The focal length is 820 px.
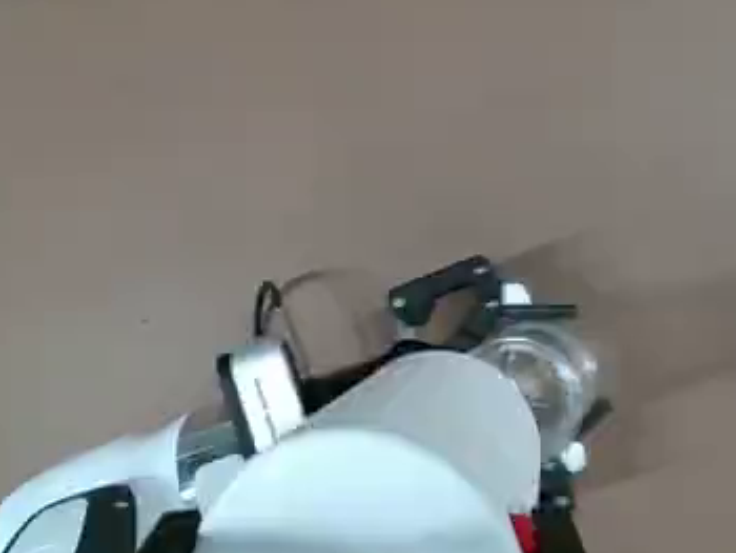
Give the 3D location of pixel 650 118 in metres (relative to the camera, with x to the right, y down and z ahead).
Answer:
(0.166, -0.092, 0.465)

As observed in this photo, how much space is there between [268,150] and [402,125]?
3.59 inches

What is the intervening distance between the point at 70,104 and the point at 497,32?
0.982ft

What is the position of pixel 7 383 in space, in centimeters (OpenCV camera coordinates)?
(-25.4, 7.5, 59.2)

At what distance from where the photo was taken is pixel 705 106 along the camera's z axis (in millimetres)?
456

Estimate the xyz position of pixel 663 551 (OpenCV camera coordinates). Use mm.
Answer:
(172, 160, 468)

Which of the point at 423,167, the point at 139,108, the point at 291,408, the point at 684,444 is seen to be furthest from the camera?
the point at 139,108

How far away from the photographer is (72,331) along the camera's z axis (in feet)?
1.891

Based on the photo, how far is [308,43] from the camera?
1.719 ft

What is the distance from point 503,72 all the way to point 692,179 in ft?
0.424

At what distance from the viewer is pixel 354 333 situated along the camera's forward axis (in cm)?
51.8

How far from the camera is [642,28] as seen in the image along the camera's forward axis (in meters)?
0.465

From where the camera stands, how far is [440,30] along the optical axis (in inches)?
19.66

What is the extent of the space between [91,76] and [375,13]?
0.206 metres

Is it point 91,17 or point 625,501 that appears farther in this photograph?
point 91,17

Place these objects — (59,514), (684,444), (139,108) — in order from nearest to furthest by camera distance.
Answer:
(59,514) → (684,444) → (139,108)

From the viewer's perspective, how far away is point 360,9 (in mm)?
514

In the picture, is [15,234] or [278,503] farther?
[15,234]

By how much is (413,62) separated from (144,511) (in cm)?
31.0

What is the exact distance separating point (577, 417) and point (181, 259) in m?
0.276

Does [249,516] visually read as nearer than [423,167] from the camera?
Yes

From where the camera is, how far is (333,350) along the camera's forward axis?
1.715ft

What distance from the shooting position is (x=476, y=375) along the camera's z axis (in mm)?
207
